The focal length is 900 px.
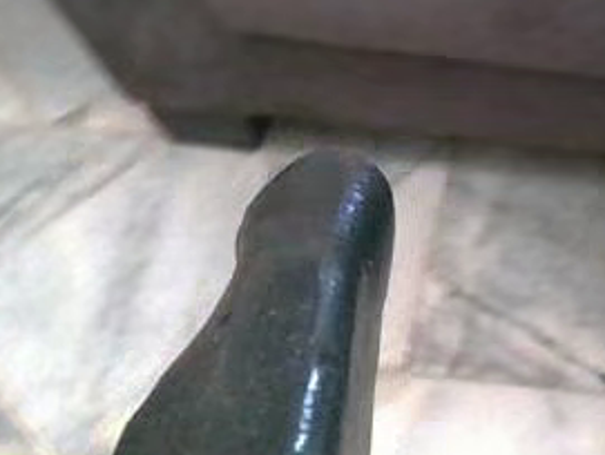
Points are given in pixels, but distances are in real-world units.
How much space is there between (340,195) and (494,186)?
88.7cm

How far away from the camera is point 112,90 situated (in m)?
1.175

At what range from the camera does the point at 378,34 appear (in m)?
0.781

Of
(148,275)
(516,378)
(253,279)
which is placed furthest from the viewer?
(148,275)

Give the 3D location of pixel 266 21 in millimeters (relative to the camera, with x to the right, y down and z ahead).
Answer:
(-30, -187, 821)

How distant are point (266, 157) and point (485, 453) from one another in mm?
433

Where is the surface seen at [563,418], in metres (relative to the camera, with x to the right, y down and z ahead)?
(0.232, 0.170, 0.785)

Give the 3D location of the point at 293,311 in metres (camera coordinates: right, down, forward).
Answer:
(0.000, 0.006, 0.071)

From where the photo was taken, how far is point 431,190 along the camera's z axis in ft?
3.172

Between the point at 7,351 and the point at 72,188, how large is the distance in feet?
0.686

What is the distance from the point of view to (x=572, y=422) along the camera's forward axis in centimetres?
78.0

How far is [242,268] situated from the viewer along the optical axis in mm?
81

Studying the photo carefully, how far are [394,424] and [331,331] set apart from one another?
0.771m

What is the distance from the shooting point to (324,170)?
3.90 inches

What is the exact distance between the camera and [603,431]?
0.767 metres

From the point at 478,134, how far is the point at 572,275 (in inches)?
6.60

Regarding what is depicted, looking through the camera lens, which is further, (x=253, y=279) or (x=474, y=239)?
(x=474, y=239)

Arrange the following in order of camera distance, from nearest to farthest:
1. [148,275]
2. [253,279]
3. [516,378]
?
[253,279] < [516,378] < [148,275]

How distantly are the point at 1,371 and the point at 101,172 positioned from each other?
0.255m

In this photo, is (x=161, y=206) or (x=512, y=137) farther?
(x=161, y=206)

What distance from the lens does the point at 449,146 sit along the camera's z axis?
3.278 ft

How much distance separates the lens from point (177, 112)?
40.66 inches

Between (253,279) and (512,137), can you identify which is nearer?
(253,279)
